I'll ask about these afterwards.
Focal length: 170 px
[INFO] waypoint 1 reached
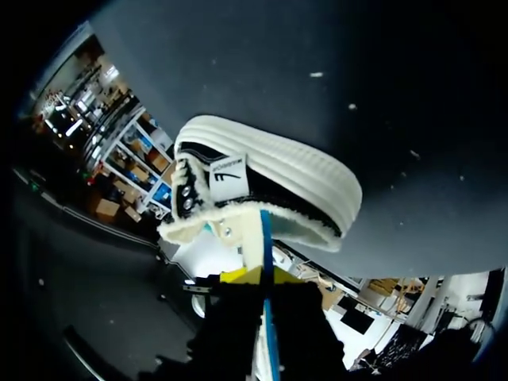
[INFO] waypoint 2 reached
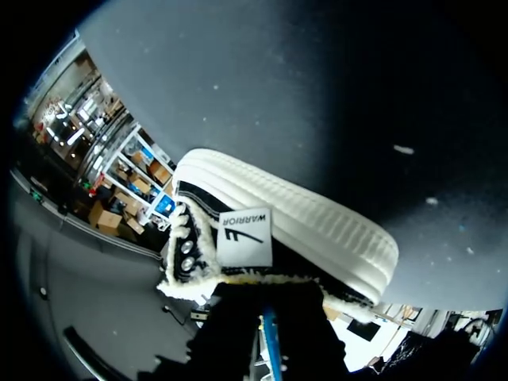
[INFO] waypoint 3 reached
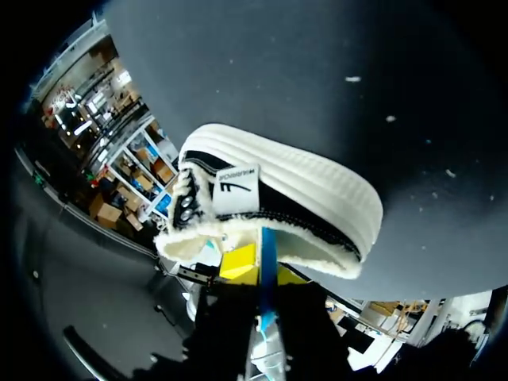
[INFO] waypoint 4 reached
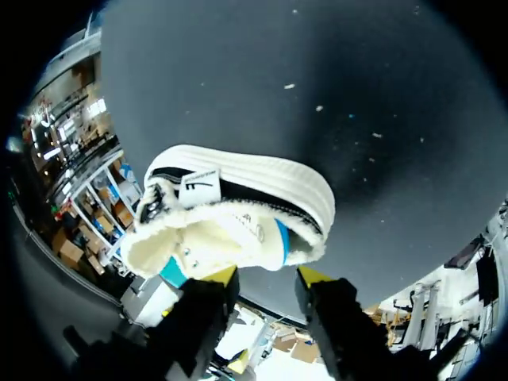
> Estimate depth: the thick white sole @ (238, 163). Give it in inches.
approx. 5.1 inches
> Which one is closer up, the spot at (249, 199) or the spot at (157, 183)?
the spot at (249, 199)
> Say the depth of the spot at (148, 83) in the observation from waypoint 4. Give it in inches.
approx. 5.0 inches
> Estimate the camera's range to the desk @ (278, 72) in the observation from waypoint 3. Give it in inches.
approx. 2.7 inches
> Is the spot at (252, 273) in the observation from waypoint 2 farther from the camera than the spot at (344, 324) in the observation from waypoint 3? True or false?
false
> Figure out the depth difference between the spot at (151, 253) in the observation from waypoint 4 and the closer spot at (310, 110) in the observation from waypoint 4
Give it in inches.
approx. 2.0 inches
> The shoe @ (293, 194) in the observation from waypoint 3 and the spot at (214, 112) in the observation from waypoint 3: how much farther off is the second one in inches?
approx. 1.8 inches
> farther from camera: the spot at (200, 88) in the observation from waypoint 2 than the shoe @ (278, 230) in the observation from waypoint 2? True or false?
false
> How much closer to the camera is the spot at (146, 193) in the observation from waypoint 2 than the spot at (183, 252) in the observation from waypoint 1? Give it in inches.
62.0 inches
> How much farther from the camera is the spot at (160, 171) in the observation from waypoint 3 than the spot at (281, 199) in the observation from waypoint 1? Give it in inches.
89.8 inches
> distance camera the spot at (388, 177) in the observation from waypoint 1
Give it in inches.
approx. 3.2 inches
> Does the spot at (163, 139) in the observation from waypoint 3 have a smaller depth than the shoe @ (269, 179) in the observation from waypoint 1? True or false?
false
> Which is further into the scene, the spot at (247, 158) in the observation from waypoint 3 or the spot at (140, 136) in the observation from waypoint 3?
the spot at (140, 136) in the observation from waypoint 3
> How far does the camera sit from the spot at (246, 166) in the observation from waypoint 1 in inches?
approx. 4.9 inches
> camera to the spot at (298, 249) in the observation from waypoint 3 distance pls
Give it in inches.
approx. 5.3 inches
